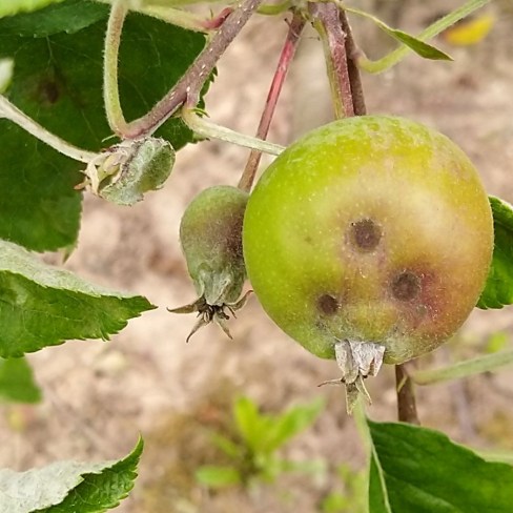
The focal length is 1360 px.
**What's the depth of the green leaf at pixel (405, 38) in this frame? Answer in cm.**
19.4cm

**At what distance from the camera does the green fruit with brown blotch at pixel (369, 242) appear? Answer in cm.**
17.5cm

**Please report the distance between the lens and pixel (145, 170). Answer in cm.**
18.4cm

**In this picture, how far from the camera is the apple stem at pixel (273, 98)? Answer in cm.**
21.5cm

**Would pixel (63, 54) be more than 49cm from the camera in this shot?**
nope

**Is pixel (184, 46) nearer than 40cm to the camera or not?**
yep

